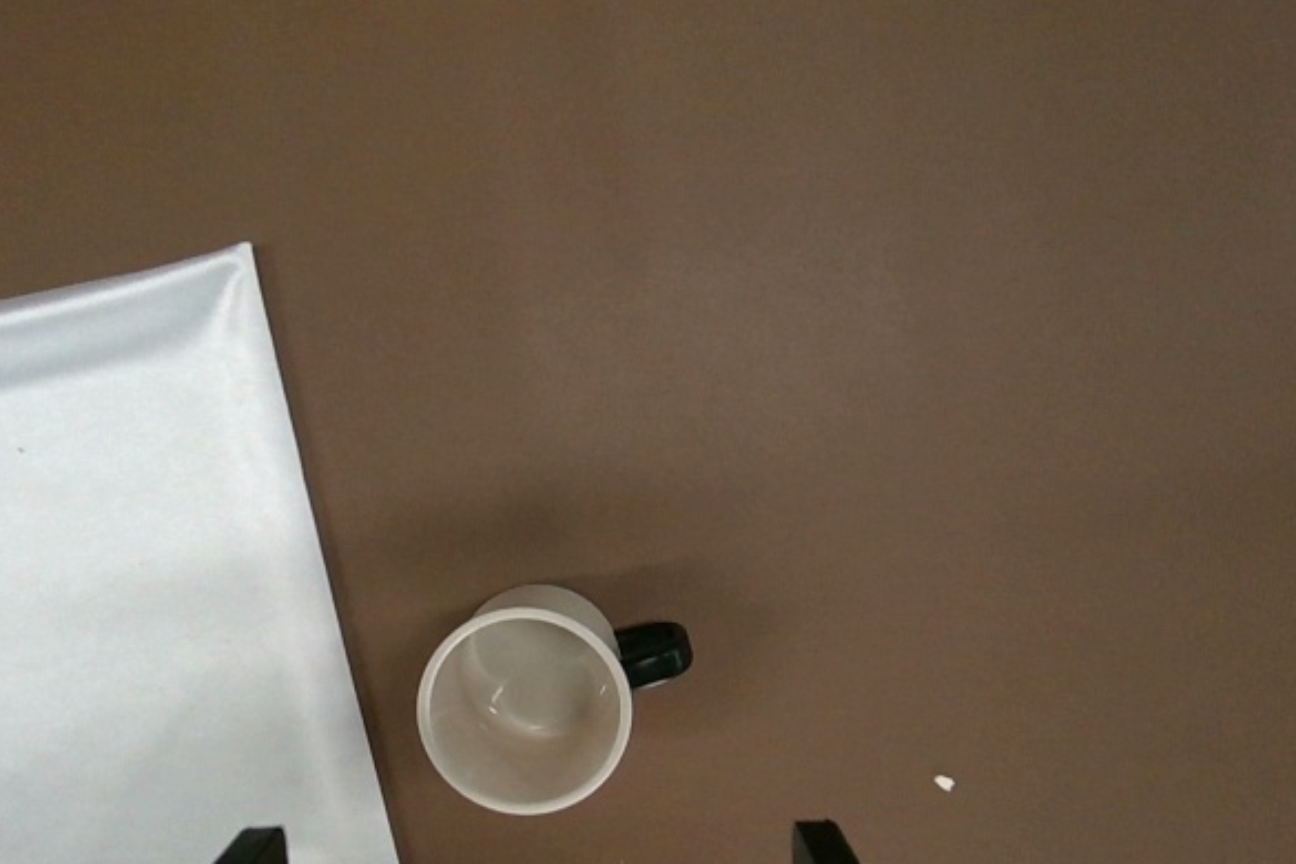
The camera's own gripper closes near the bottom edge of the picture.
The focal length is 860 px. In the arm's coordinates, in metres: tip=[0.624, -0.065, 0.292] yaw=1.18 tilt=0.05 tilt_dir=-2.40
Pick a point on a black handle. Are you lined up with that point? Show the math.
Black handle: pixel (654, 652)
Spot straight below the gripper: (597, 582)
Error right in the image ≈ 0.029 m
Error up in the image ≈ -0.023 m
Image right, in the arm's axes = (cos(yaw), sin(yaw)) = (cos(1.18), sin(1.18)) = (0.381, 0.925)
Image up, in the arm's axes = (-sin(yaw), cos(yaw)) = (-0.925, 0.381)
Move = error right × image right + error up × image up = 0.029 × (0.381, 0.925) + (-0.023) × (-0.925, 0.381) = (0.032, 0.018) m
Goal = tip + move = (0.624, -0.065) + (0.032, 0.018) = (0.656, -0.047) m
Length of the move = √(0.032² + 0.018²) = 0.037 m
Lined up (within 0.02 m)? 0.037 ≥ 0.02, so no
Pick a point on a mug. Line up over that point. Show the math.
Mug: pixel (528, 687)
Spot straight below the gripper: (597, 582)
Error right in the image ≈ -0.038 m
Error up in the image ≈ -0.058 m
Image right, in the arm's axes = (cos(yaw), sin(yaw)) = (cos(1.18), sin(1.18)) = (0.381, 0.925)
Image up, in the arm's axes = (-sin(yaw), cos(yaw)) = (-0.925, 0.381)
Move = error right × image right + error up × image up = -0.038 × (0.381, 0.925) + (-0.058) × (-0.925, 0.381) = (0.039, -0.057) m
Goal = tip + move = (0.624, -0.065) + (0.039, -0.057) = (0.663, -0.122) m
Length of the move = √(0.039² + (-0.057)²) = 0.069 m
Already lined up (within 0.02 m)? 0.069 ≥ 0.02, so no
